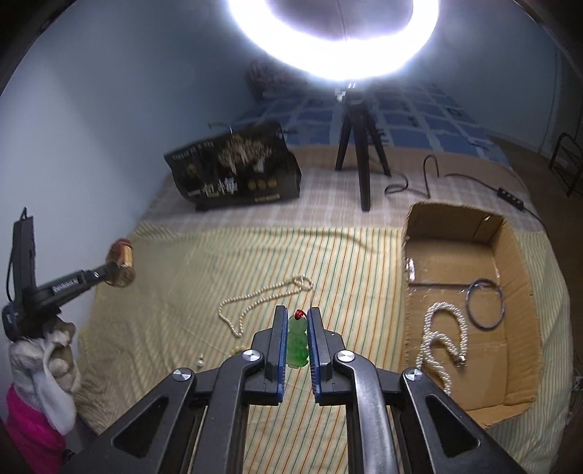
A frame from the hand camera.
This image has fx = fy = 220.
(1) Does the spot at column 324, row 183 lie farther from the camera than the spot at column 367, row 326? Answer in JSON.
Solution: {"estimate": true}
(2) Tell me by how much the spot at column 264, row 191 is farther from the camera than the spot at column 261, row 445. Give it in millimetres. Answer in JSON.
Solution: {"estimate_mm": 205}
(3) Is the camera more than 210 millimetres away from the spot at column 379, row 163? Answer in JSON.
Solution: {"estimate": true}
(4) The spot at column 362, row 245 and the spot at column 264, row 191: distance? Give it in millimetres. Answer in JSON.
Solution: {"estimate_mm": 197}
